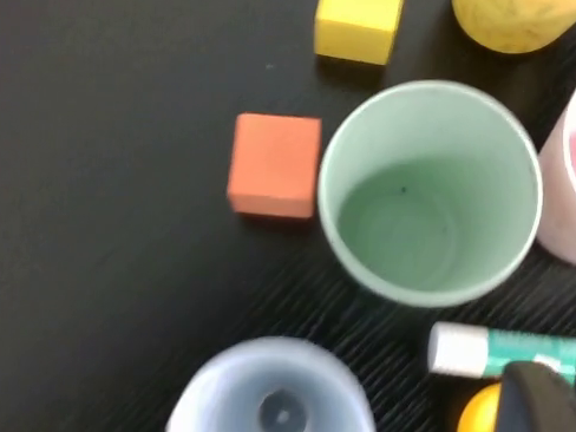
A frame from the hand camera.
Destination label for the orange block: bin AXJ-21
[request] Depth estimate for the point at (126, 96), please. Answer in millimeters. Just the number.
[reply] 369
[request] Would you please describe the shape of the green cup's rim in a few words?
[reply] Round, like a circle
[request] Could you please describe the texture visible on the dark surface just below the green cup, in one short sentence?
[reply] The dark surface there has a ridged texture with fine lines.
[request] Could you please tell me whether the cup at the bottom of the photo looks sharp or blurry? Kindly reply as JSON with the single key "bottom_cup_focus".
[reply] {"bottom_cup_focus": "blurry"}
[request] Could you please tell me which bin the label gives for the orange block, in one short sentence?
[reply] The label says the orange block should go in bin AXJ-21.
